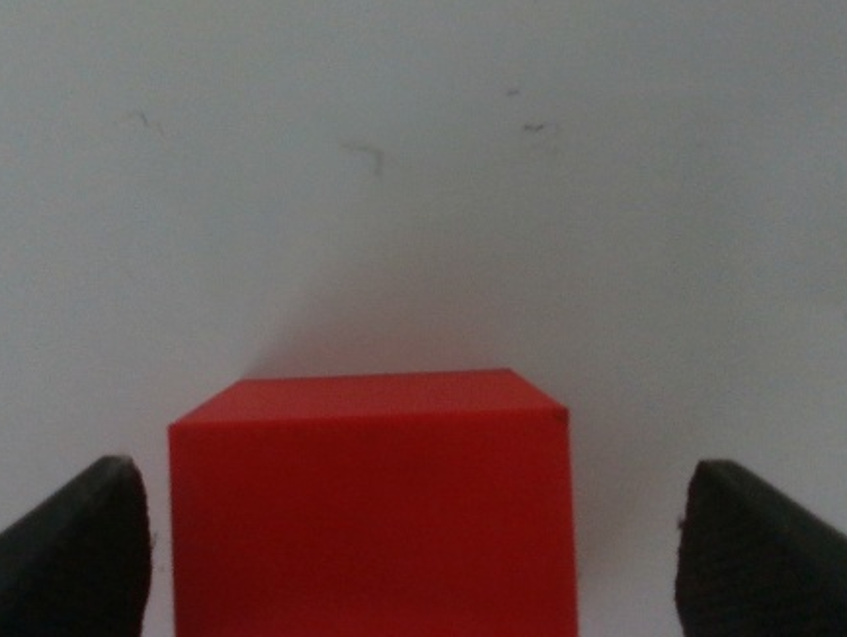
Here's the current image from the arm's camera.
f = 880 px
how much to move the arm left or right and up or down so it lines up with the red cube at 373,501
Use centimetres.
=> 0.6 cm left / 0.5 cm up
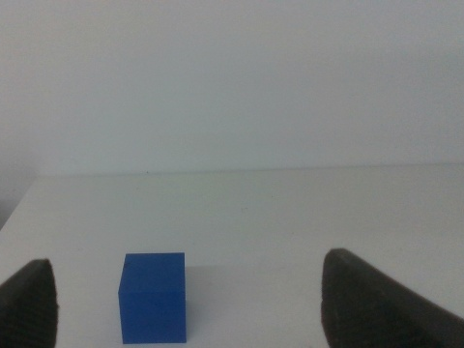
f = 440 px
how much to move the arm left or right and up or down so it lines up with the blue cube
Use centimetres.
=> 2.1 cm left / 12.7 cm down
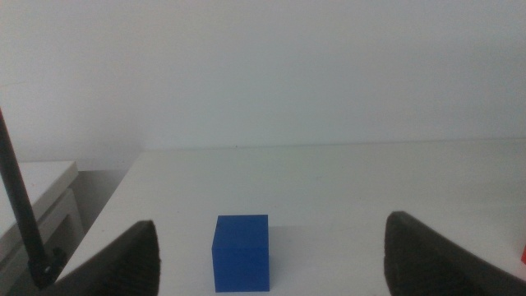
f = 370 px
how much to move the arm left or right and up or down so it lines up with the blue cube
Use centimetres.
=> 2.1 cm left / 12.7 cm down
